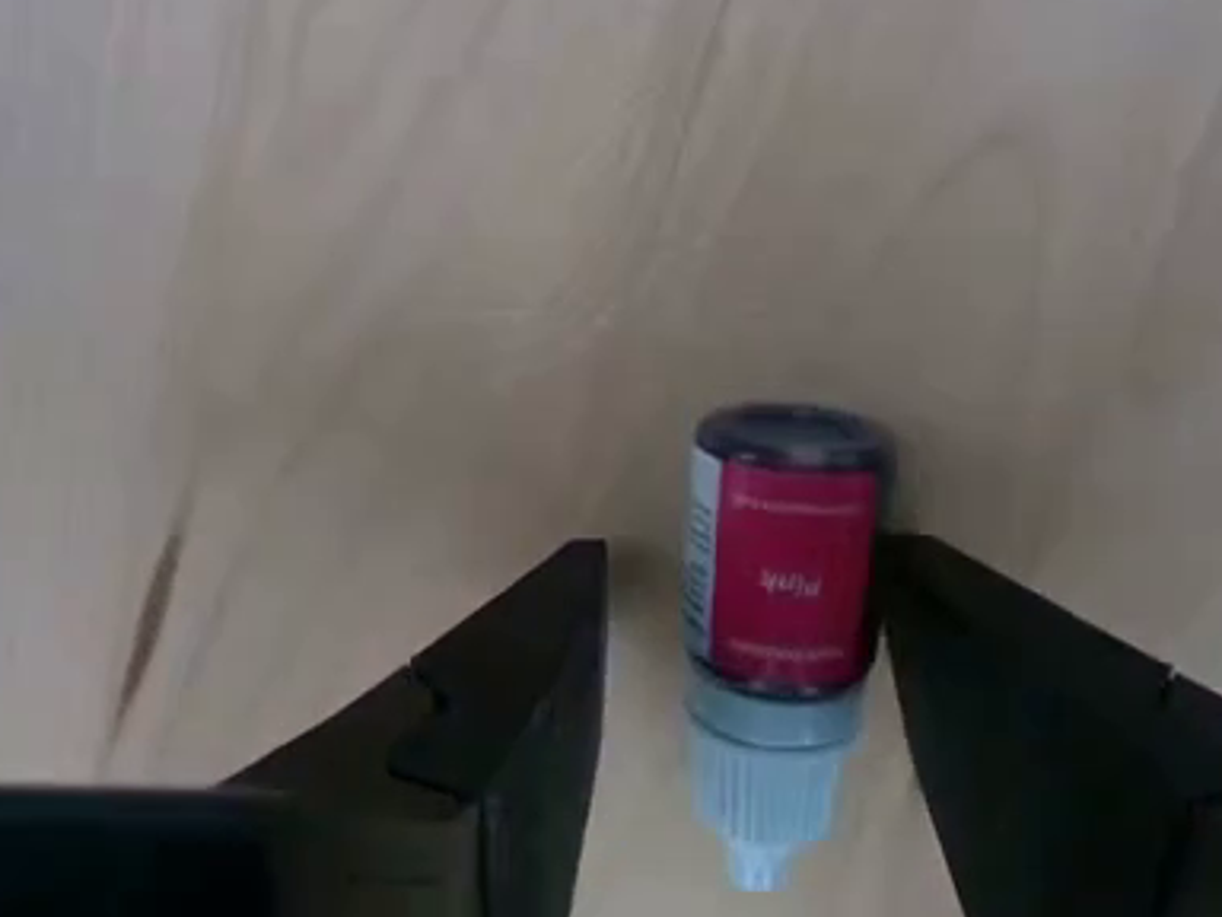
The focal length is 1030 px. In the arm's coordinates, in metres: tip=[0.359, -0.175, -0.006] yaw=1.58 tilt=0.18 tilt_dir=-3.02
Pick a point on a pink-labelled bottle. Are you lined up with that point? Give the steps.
Pink-labelled bottle: pixel (784, 612)
Going straight down, the gripper lands at: (718, 583)
Gap right in the picture ≈ 0.006 m
Gap up in the picture ≈ 0.002 m
Picture right, in the arm's axes = (cos(yaw), sin(yaw)) = (cos(1.58), sin(1.58)) = (-0.009, 1.000)
Picture up, in the arm's axes = (-sin(yaw), cos(yaw)) = (-1.000, -0.009)
Move = gap right × picture right + gap up × picture up = 0.006 × (-0.009, 1.000) + 0.002 × (-1.000, -0.009) = (-0.002, 0.006) m
New position = tip + move = (0.359, -0.175) + (-0.002, 0.006) = (0.357, -0.169) m
Distance to move = √((-0.002)² + 0.006²) = 0.006 m
Lined up (within 0.02 m)? 0.006 < 0.02, so yes
